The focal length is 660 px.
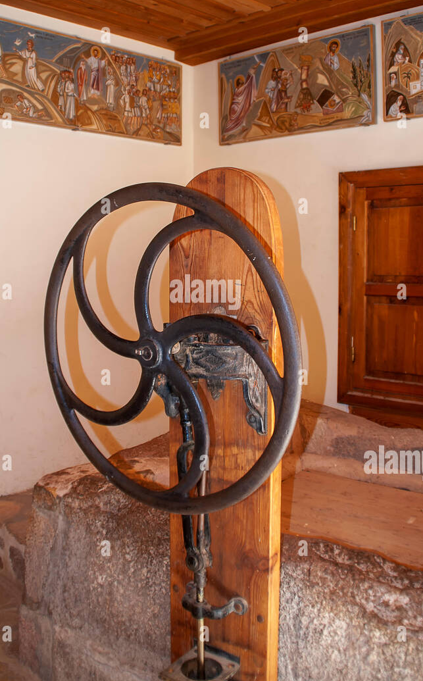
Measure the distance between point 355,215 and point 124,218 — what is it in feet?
5.37

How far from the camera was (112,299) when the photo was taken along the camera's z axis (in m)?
4.69

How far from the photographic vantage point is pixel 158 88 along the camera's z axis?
4.90 m

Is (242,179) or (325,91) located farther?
(325,91)

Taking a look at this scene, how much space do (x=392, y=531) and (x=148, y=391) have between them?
112 centimetres

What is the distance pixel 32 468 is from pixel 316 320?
2.14 m

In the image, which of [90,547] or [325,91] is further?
[325,91]

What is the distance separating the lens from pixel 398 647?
1.55m

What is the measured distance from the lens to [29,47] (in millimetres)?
4028

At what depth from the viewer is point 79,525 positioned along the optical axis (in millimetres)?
2236

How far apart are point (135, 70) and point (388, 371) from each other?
276 cm

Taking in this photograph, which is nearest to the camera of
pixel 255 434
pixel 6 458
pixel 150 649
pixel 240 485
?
pixel 240 485

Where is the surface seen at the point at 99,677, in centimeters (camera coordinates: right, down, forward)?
(-36, 110, 218)

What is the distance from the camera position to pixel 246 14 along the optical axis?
4.22m

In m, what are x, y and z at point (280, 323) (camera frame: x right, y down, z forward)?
(0.13, -0.03, 1.20)

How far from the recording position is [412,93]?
13.0 feet

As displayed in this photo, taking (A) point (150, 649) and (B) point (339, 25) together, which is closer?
(A) point (150, 649)

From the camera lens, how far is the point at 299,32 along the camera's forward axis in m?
4.39

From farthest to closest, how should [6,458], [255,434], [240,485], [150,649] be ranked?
[6,458] > [150,649] > [255,434] > [240,485]

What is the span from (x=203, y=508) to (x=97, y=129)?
12.0 ft

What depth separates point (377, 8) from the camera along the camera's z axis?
390cm

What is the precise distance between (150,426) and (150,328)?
3.69 meters

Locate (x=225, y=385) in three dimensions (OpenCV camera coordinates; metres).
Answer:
(0.03, 0.11, 1.59)
